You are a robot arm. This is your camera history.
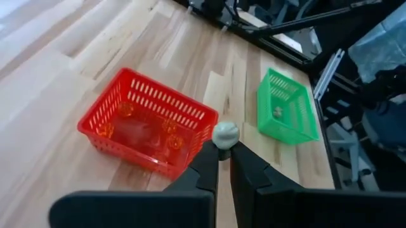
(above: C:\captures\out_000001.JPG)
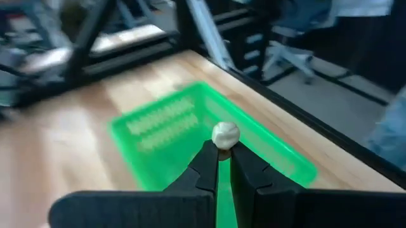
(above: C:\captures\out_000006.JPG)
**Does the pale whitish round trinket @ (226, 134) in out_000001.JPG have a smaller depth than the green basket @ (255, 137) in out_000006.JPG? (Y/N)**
Y.

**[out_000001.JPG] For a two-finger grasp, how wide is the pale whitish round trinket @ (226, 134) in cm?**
Roughly 1.3 cm.

